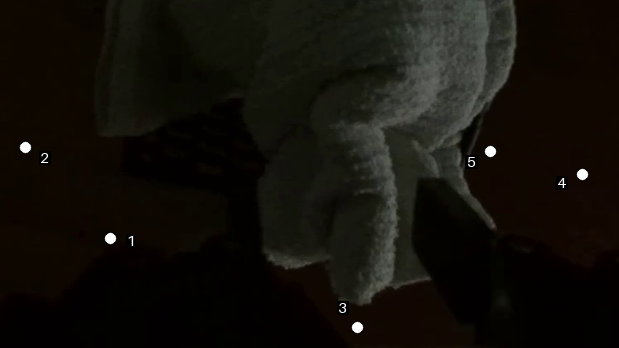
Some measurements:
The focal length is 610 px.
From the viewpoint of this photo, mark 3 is 0.47 metres away.
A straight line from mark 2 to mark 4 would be 0.35 metres long.
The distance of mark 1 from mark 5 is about 0.26 metres.
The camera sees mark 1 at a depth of 0.41 metres.
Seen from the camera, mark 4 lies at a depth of 0.41 metres.
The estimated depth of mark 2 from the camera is 0.37 metres.
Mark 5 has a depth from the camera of 0.40 metres.
